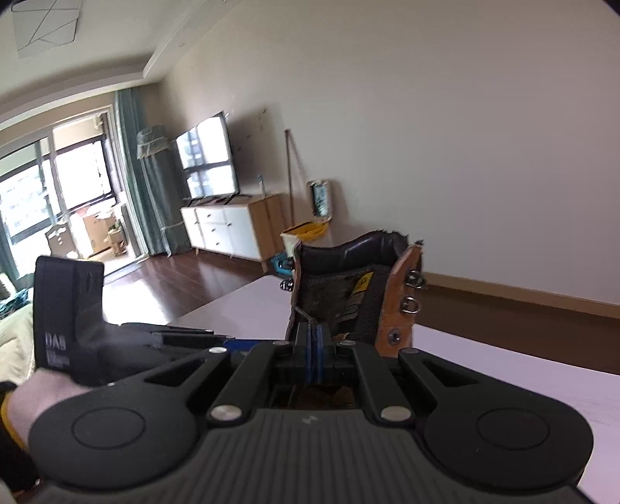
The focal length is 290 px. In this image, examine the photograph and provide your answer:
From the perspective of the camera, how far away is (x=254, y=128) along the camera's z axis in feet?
6.932

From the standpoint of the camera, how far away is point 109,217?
3.629 metres

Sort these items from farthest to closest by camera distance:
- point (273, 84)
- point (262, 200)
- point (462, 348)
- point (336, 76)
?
1. point (262, 200)
2. point (273, 84)
3. point (336, 76)
4. point (462, 348)

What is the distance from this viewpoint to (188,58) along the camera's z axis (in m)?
2.323

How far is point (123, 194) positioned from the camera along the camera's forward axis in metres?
3.370

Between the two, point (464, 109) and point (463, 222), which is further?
point (463, 222)

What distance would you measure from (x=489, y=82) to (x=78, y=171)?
487.6cm

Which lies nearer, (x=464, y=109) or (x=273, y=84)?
(x=464, y=109)

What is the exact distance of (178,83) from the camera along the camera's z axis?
8.637 feet

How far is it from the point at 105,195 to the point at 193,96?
7.533 feet

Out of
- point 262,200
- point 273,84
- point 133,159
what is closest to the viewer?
point 273,84

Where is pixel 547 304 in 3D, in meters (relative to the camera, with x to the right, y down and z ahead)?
(1.204, 0.192, 1.099)

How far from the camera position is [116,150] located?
3003 millimetres

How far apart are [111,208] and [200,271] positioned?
92.96 inches

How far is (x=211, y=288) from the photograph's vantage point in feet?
7.426

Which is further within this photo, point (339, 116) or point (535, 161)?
point (339, 116)

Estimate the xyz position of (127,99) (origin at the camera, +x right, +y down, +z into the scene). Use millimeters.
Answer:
(-2383, -2166, 2715)

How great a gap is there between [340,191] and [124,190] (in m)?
3.109

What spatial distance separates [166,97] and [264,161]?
2.164 m

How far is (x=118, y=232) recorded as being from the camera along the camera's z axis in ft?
12.037

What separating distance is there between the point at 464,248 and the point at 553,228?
513 millimetres

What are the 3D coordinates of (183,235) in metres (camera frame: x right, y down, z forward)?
(-1.554, -0.375, 3.250)

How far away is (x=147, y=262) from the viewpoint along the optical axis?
3.375m
